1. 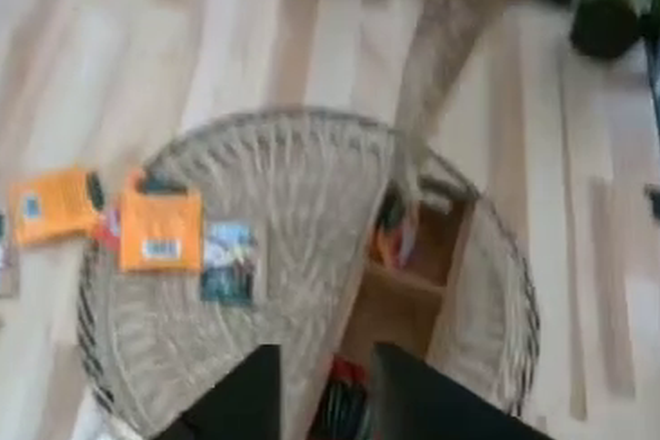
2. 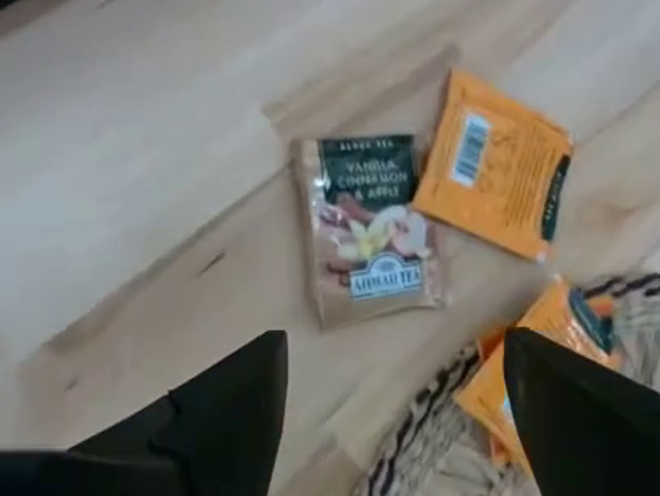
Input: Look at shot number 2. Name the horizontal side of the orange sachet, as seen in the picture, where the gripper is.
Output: left
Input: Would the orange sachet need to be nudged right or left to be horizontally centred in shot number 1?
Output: right
